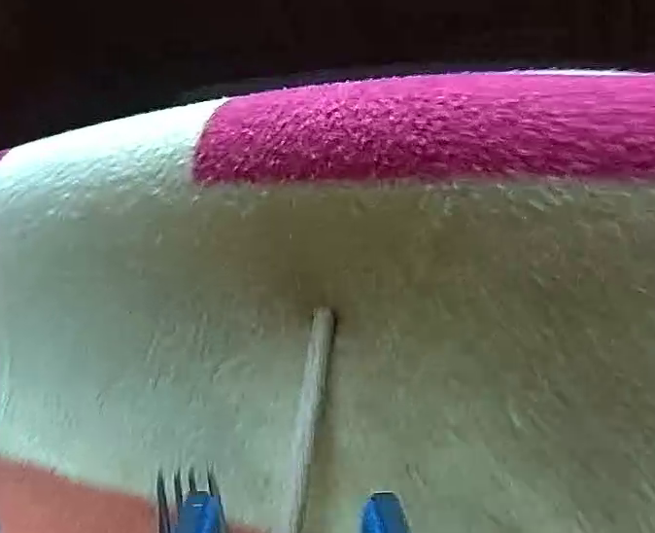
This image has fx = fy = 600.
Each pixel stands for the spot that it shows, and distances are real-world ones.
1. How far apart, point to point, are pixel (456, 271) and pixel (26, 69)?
About 0.959 m
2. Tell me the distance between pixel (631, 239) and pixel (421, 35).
About 0.856 m
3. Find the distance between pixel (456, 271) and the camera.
About 0.116 m
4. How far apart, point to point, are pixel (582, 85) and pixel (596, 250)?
About 0.033 m
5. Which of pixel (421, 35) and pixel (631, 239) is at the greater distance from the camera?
Pixel (421, 35)
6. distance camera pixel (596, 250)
About 0.103 m
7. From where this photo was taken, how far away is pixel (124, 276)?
About 0.154 m
